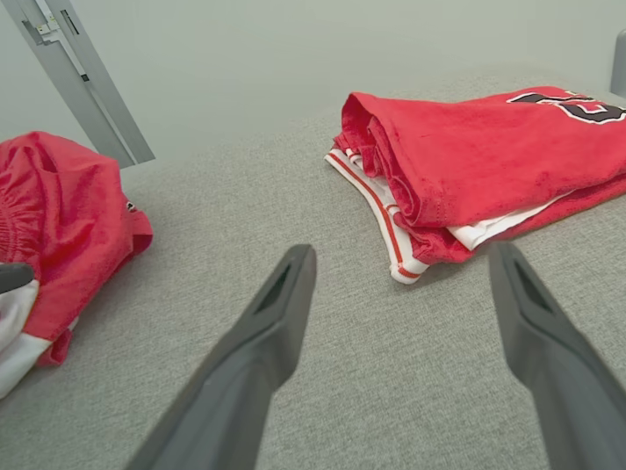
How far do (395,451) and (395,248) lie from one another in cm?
11.2

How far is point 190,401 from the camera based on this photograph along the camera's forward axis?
7.0 centimetres

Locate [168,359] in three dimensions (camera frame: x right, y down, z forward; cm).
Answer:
(-7.5, 6.5, 24.2)

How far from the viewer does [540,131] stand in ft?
0.873

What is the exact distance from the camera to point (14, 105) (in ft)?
2.374

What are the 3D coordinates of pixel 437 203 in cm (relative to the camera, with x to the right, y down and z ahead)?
(6.6, -1.7, 22.6)

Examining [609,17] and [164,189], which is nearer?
[164,189]

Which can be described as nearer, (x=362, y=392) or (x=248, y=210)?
(x=362, y=392)

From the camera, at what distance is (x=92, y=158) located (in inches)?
11.75

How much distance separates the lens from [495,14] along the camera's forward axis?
0.736 meters

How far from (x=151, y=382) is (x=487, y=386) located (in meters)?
0.166

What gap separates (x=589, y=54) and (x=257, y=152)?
2.574ft

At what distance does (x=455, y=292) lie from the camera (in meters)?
0.226

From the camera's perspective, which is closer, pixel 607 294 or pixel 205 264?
pixel 607 294

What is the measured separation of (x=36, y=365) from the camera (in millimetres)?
265

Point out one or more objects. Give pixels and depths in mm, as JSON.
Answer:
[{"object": "garment", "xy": [45, 205], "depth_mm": 283}]

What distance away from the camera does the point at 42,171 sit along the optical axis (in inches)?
11.41

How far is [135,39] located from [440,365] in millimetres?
692
